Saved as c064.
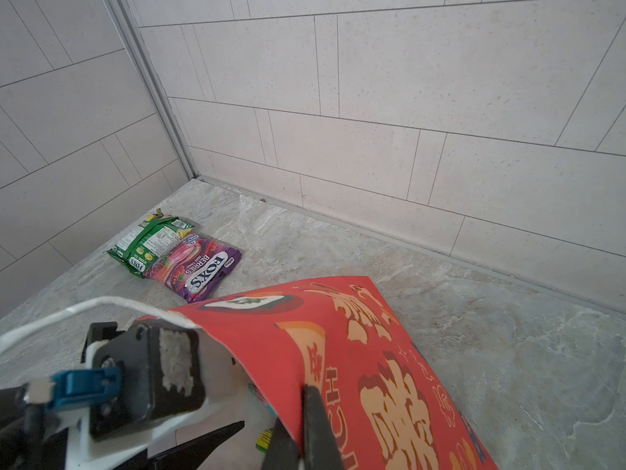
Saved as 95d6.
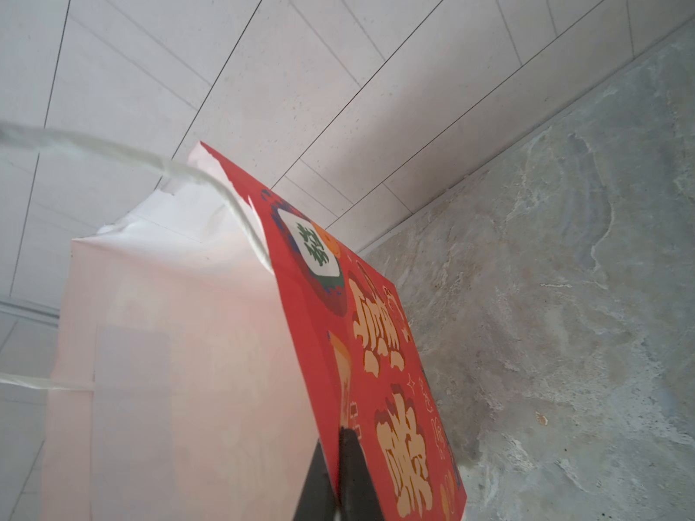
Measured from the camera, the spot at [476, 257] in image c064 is 19.3 inches away.
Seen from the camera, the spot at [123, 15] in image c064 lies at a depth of 23.1 inches.
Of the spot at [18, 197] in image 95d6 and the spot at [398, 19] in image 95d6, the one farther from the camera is the spot at [18, 197] in image 95d6.
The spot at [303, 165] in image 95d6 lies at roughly 17.8 inches from the camera.
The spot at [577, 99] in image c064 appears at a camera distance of 12.4 inches.
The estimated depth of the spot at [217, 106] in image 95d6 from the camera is 14.9 inches.
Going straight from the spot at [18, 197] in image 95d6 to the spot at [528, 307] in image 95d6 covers 29.1 inches.
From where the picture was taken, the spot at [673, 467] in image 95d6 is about 8.5 inches away.
